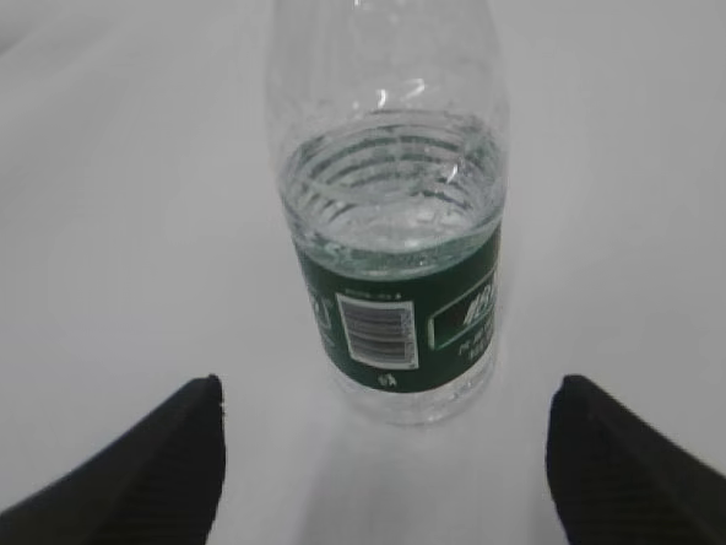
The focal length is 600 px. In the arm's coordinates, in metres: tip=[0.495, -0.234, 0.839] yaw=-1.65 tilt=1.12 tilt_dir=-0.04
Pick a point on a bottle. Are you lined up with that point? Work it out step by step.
Bottle: at (391, 333)
Going straight down, the gripper lands at: (397, 529)
Offset right in the picture ≈ 0.001 m
Offset up in the picture ≈ 0.035 m
Picture right, in the arm's axes = (cos(yaw), sin(yaw)) = (cos(-1.65), sin(-1.65)) = (-0.079, -0.997)
Picture up, in the arm's axes = (-sin(yaw), cos(yaw)) = (0.997, -0.079)
Move = offset right * picture right + offset up * picture up = 0.001 * (-0.079, -0.997) + 0.035 * (0.997, -0.079) = (0.035, -0.004) m
New position = tip + move = (0.495, -0.234) + (0.035, -0.004) = (0.530, -0.238) m
Distance to move = sqrt(0.035^2 + (-0.004)^2) = 0.035 m
Lined up (within 0.02 m)? 0.035 >= 0.02, so no
